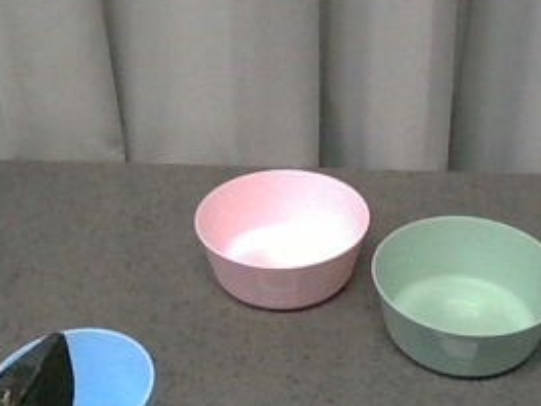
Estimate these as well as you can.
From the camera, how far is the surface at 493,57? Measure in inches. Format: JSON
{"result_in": 26.4}

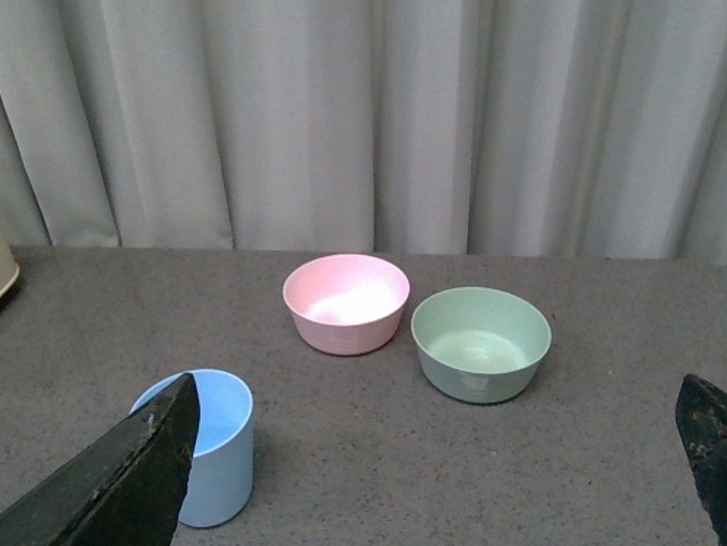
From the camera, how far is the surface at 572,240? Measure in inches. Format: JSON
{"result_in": 28.7}

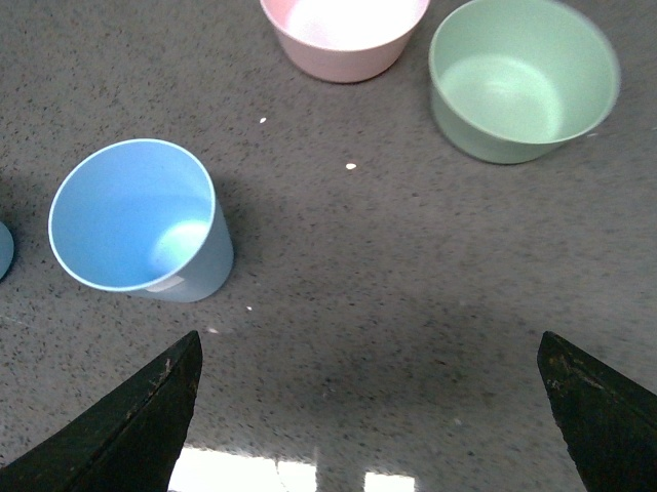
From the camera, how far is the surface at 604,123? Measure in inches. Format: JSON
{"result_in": 11.5}

